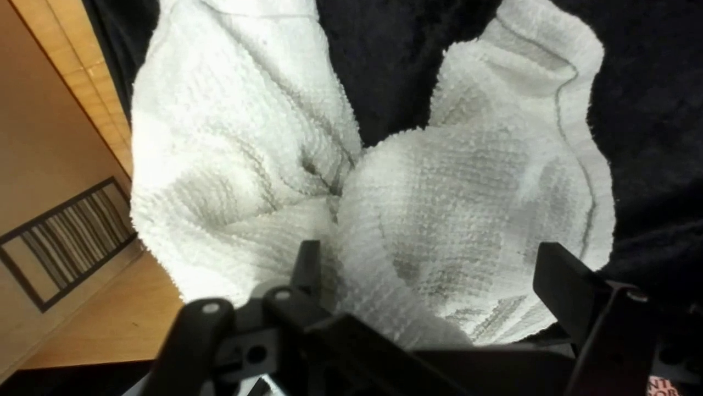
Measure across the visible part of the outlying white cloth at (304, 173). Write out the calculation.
Physical span: about 18.9 cm
Opposite edges: (134, 173), (609, 173)
Apparent span = 609 - 134 = 475 px
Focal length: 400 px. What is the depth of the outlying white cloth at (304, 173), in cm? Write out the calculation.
Depth = focal length * physical span / apparent span = 400 * 18.9 / 475 = 15.9 cm
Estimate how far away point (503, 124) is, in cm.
15.5
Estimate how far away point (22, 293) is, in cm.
18.5
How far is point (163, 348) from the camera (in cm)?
9.2
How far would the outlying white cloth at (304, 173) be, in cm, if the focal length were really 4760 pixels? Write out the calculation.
Depth = focal length * physical span / apparent span = 4760 * 18.9 / 475 = 189.4 cm
